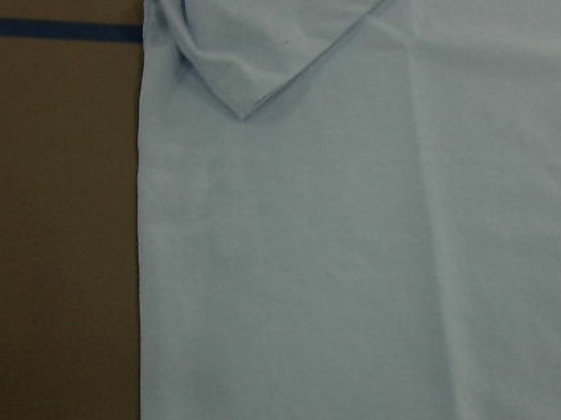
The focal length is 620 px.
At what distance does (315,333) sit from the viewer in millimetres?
273

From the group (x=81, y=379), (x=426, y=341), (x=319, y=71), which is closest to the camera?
(x=81, y=379)

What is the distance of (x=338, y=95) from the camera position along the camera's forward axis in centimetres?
31.2

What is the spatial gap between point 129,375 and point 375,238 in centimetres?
12.4

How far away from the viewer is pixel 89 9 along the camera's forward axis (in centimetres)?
30.7

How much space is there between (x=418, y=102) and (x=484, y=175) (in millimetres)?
51

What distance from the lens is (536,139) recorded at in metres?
0.323

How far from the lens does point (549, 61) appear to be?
1.118ft

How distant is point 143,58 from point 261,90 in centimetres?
5.7

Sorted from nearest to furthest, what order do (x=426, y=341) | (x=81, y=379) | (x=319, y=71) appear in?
1. (x=81, y=379)
2. (x=426, y=341)
3. (x=319, y=71)

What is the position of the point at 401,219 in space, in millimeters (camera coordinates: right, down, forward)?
(59, 5, 294)

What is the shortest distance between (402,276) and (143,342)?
0.392ft

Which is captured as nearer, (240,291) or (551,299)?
(240,291)

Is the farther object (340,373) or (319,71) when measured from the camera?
(319,71)

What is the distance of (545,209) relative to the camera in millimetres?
310

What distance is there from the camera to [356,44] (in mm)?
323

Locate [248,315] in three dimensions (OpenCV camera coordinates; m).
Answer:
(-0.014, 0.046, 0.271)

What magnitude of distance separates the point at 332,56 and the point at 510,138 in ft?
0.341

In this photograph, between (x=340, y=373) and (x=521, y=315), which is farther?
(x=521, y=315)

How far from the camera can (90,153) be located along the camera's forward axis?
0.285 meters

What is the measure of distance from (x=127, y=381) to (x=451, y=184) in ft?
0.579

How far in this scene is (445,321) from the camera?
0.931 ft

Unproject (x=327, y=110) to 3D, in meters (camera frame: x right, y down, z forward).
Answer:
(0.024, -0.050, 0.309)
